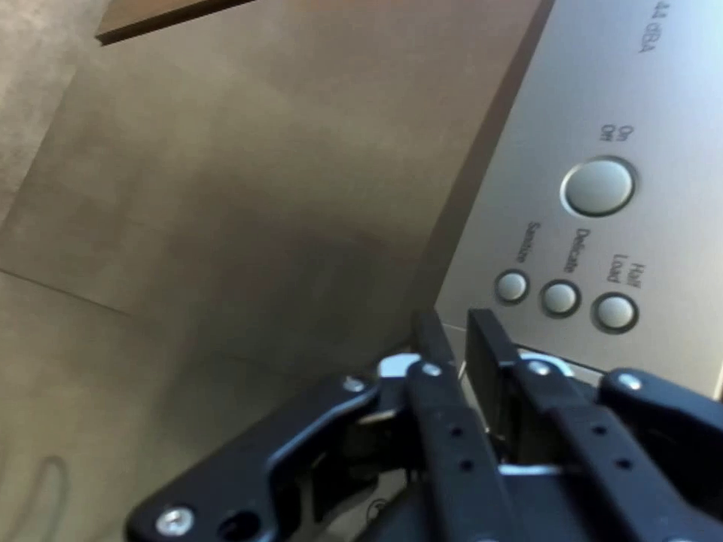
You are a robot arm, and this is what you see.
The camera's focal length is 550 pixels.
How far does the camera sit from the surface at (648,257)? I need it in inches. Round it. 7 in
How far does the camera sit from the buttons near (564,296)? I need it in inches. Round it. 7 in
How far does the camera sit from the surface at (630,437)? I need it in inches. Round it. 4 in
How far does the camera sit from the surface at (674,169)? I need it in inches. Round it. 7 in
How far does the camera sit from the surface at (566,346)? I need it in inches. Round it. 7 in
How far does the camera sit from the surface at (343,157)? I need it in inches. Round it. 12 in
